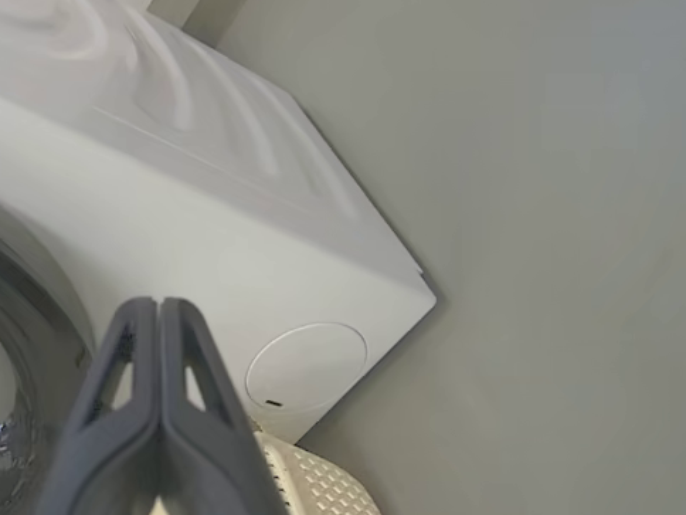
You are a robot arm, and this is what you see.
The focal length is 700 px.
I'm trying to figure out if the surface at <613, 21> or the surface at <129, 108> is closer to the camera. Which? the surface at <129, 108>
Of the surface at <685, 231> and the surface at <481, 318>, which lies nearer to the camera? the surface at <685, 231>
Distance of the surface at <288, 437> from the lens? 637 mm
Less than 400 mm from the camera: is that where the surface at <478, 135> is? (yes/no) no
